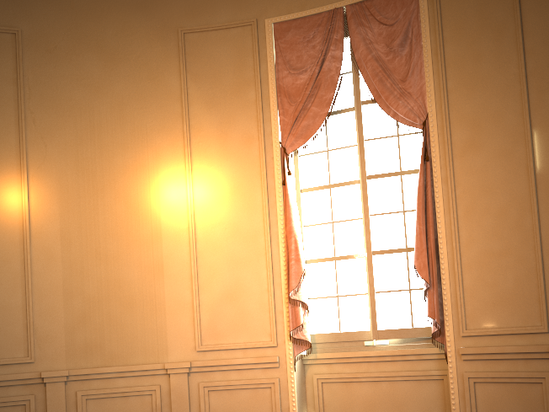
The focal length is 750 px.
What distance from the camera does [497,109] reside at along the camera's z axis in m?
5.37

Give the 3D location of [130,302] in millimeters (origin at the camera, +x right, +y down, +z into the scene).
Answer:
(-1230, 824, 6329)

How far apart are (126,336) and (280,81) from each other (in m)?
2.53

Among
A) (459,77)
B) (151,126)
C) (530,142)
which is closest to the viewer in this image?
(530,142)

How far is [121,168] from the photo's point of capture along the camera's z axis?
652 cm

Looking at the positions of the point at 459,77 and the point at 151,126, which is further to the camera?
the point at 151,126

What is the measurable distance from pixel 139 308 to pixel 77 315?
51 cm

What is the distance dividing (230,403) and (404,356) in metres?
1.51

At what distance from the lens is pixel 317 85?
6.32 meters

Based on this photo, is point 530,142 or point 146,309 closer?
point 530,142

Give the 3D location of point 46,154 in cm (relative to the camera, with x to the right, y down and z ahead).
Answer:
(-193, -43, 642)

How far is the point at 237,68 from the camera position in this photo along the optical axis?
661cm

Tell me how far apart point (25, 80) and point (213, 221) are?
1.97 metres

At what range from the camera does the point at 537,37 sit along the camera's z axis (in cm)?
515

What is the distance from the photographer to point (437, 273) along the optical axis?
571 centimetres

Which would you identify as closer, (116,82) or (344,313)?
(344,313)

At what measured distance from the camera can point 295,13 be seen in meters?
6.52

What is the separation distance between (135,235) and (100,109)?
1130mm

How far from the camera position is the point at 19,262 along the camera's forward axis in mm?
6191

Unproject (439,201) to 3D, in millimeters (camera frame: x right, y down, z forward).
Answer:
(1244, -30, 5650)

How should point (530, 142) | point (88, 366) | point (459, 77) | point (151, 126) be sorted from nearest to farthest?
point (530, 142), point (459, 77), point (88, 366), point (151, 126)

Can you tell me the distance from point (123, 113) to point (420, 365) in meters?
3.31

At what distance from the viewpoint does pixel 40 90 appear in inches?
256
